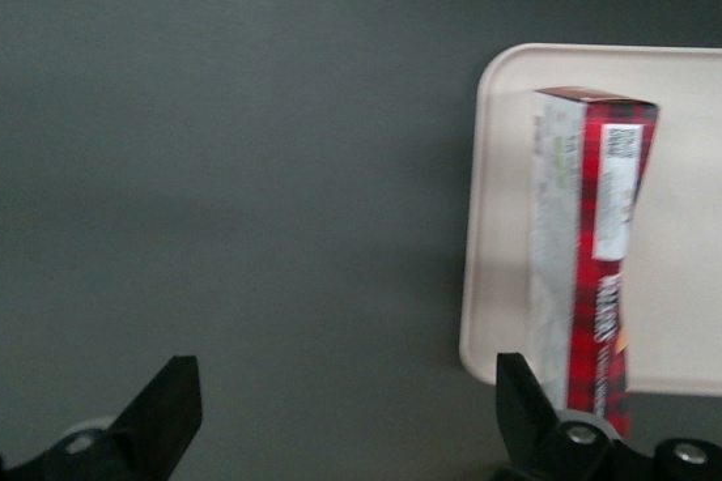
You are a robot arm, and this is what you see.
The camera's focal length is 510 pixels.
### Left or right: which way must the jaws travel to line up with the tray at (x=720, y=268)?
Right, that's it.

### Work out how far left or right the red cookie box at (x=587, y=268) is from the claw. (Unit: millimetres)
Roughly 130 millimetres to the right for the red cookie box at (x=587, y=268).

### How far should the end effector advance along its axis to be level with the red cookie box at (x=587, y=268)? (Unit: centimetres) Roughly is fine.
I'd say 12 centimetres.

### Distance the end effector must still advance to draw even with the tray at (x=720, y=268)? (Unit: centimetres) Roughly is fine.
22 centimetres in the pointing direction.

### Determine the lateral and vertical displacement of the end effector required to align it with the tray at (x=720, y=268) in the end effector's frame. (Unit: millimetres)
The alignment correction needed for the tray at (x=720, y=268) in the gripper's frame is 272 millimetres to the right and 41 millimetres down.

